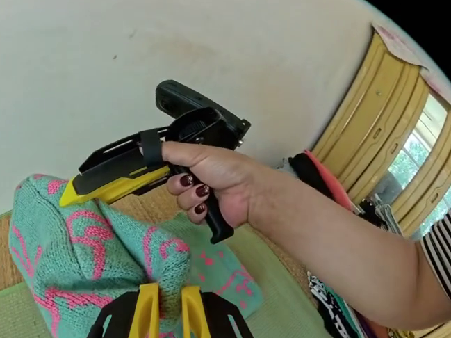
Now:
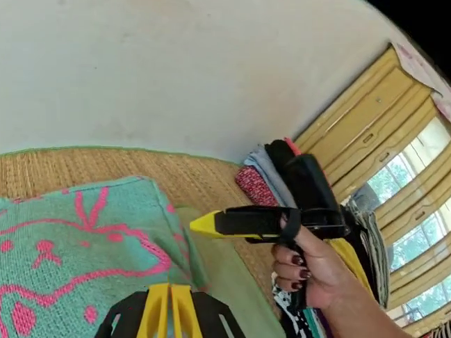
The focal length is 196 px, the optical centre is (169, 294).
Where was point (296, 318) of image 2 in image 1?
[331, 306]
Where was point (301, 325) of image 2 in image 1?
[336, 311]
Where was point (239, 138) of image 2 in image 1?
[265, 155]
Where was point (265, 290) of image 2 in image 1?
[303, 285]
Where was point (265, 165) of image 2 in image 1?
[291, 178]
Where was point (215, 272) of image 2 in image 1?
[263, 274]
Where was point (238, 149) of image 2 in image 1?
[265, 165]
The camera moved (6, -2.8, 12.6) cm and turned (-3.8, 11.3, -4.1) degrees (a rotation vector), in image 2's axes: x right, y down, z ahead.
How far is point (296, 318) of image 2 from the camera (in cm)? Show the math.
Same point in image 1: (331, 306)
Lens distortion: too large to triangulate
Depth ≈ 43.2 cm
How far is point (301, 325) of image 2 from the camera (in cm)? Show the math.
Same point in image 1: (336, 311)
Lens distortion: too large to triangulate
Depth ≈ 43.1 cm
